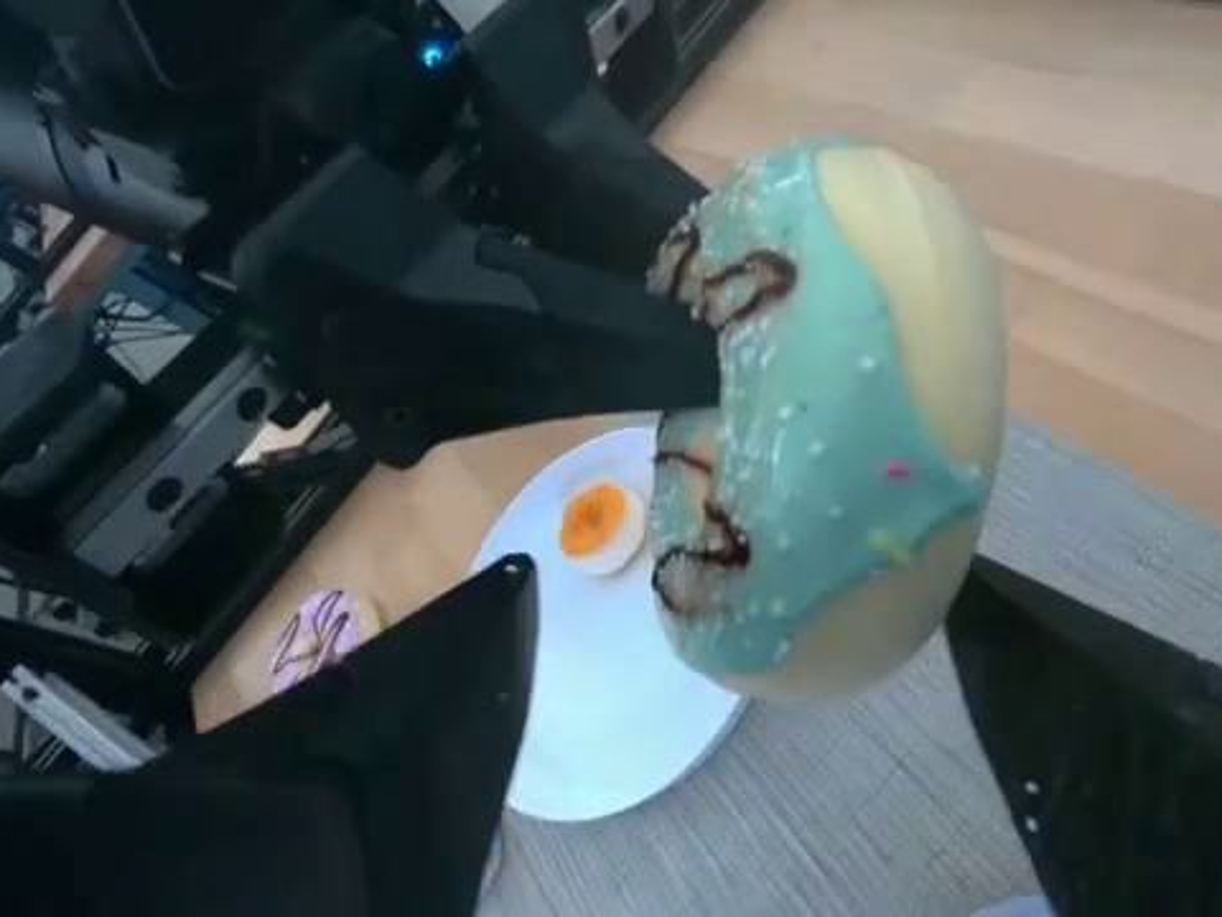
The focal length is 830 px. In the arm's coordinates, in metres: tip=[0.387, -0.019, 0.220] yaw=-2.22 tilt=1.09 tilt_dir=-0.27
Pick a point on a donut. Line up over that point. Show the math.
Donut: pixel (849, 383)
Going straight down, the gripper lands at: (763, 604)
Gap right in the picture: about 0.024 m
Gap up in the picture: about 0.015 m
Picture right, in the arm's axes = (cos(yaw), sin(yaw)) = (cos(-2.22), sin(-2.22)) = (-0.605, -0.797)
Picture up, in the arm's axes = (-sin(yaw), cos(yaw)) = (0.797, -0.605)
Move = gap right * picture right + gap up * picture up = 0.024 * (-0.605, -0.797) + 0.015 * (0.797, -0.605) = (-0.003, -0.028) m
Target = tip + move = (0.387, -0.019) + (-0.003, -0.028) = (0.384, -0.047) m
Length of the move = sqrt((-0.003)^2 + (-0.028)^2) = 0.028 m
Lined up before the move (within 0.02 m)? 0.028 >= 0.02, so no
